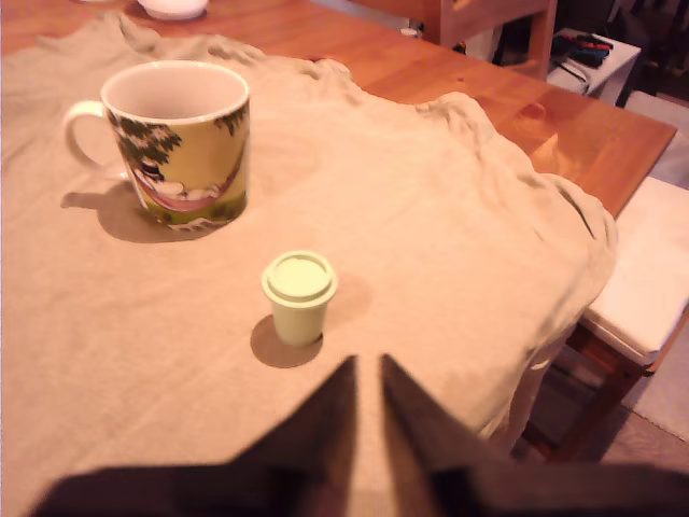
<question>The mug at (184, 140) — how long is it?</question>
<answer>about 0.11 m</answer>
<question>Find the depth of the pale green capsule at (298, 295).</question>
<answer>about 0.22 m</answer>
